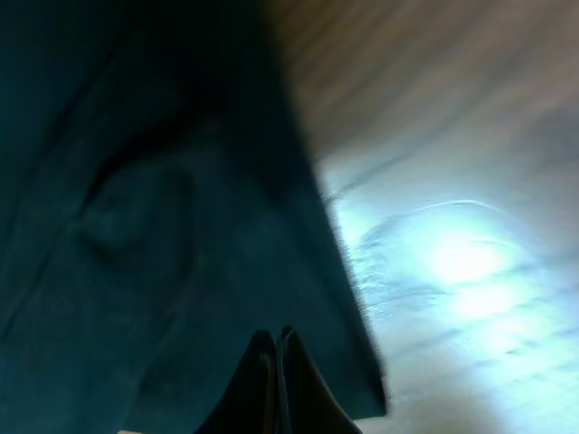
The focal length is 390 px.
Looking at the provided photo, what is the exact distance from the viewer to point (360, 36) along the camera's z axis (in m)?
0.11

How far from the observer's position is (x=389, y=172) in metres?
0.12

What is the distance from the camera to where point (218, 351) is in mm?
167

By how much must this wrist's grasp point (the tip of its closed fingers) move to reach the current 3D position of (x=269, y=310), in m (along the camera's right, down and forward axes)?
(-0.004, 0.002, 0.060)

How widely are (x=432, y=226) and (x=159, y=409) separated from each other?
15.3 centimetres

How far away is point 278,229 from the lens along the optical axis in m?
0.14

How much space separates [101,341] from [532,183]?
176 millimetres

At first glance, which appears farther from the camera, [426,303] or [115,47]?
[426,303]

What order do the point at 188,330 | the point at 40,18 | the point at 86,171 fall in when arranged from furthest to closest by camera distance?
the point at 188,330 → the point at 86,171 → the point at 40,18

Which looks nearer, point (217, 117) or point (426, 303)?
point (217, 117)

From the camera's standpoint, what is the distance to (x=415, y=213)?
13.1cm

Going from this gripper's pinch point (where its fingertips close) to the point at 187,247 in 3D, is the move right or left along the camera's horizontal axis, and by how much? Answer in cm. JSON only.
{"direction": "left", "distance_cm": 3.4}

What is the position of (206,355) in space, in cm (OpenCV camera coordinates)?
(-3.6, 6.0, 16.8)

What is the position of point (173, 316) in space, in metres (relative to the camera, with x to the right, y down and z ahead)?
(-0.048, 0.041, 0.160)

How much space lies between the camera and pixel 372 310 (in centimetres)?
15.0

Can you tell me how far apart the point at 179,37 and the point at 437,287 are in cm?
11.9

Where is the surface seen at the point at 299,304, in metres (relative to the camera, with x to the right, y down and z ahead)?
(0.004, 0.034, 0.152)

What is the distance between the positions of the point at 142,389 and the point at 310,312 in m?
0.09

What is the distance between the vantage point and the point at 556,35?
0.10m

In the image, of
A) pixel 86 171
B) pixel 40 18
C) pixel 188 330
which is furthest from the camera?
pixel 188 330

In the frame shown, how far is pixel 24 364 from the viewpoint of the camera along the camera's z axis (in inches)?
7.08

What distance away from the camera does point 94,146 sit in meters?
0.13

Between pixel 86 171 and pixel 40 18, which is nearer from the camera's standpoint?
pixel 40 18

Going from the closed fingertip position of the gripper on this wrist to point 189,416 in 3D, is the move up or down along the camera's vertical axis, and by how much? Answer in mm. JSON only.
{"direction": "down", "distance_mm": 62}

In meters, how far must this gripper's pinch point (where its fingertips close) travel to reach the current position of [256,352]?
0.02

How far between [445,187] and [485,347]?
0.229 feet

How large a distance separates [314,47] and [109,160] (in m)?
0.08
